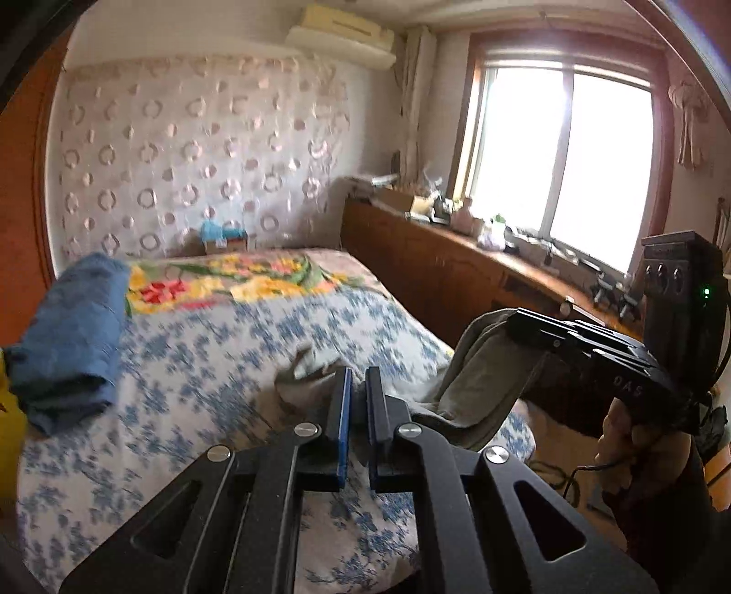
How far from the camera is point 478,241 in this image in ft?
4.774

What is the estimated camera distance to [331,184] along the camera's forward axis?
7.034 ft

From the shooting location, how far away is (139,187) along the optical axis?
1363 millimetres

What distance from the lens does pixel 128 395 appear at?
0.846ft

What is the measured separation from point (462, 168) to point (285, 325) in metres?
1.875

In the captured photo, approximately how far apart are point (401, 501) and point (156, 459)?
0.256 metres

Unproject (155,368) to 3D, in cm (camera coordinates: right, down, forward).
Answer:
(-28.4, 8.4, 31.4)

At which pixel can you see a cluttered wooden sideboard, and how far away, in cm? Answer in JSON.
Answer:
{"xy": [457, 256], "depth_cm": 147.6}

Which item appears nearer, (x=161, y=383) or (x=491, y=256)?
(x=161, y=383)

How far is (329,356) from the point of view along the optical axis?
41.7 centimetres

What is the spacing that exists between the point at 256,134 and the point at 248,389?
1982 millimetres

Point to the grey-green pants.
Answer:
[475,389]

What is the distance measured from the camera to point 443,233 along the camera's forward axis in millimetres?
1590

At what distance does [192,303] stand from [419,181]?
1798 millimetres

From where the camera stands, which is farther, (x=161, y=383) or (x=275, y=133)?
(x=275, y=133)

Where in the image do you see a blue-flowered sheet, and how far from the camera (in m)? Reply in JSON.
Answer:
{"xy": [206, 347], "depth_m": 0.376}

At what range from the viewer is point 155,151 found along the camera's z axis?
1310mm

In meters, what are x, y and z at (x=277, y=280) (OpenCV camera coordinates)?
(-0.362, -0.123, 1.219)

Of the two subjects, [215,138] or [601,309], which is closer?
[601,309]

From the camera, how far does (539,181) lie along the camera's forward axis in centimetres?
139.9
